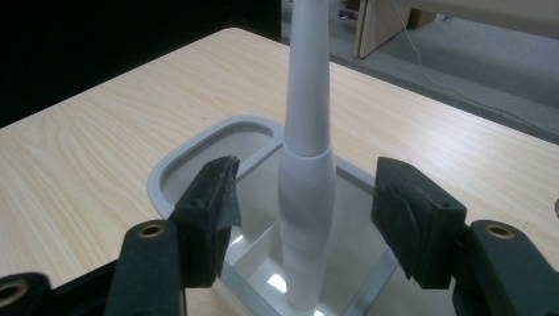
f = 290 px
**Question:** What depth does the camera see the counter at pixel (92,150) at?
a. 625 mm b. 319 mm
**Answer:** b. 319 mm

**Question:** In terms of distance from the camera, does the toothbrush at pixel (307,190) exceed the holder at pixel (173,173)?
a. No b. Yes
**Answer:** a. No

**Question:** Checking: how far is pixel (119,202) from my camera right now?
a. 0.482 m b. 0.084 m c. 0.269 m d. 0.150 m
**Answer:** c. 0.269 m

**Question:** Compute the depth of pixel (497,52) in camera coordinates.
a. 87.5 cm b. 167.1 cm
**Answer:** b. 167.1 cm

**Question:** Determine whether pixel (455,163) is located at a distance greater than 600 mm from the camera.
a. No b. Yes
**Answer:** a. No

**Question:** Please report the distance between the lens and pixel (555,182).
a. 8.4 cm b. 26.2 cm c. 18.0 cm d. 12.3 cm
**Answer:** b. 26.2 cm

